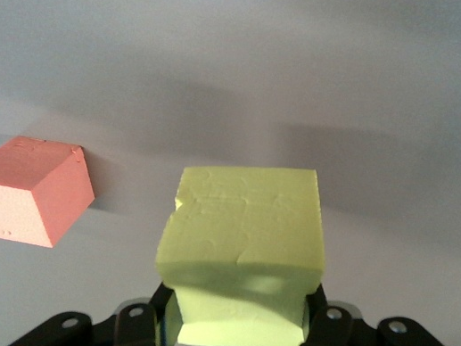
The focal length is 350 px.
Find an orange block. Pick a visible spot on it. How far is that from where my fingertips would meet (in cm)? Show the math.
Where the fingertips would meet: pixel (244, 293), depth ≈ 16.4 cm
Orange block: pixel (34, 183), depth ≈ 24.4 cm
Ahead = object depth - fingertip depth = 24.4 - 16.4 = 8.0 cm
Right of the fingertips ≈ -15.5 cm
Down from the fingertips ≈ -4.7 cm
Total distance = √(ahead² + right² + down²) = √(8.0² + (-15.5)² + (-4.7)²) = 18.1 cm
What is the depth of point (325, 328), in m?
0.107
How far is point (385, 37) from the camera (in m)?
0.208
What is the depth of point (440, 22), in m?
0.200
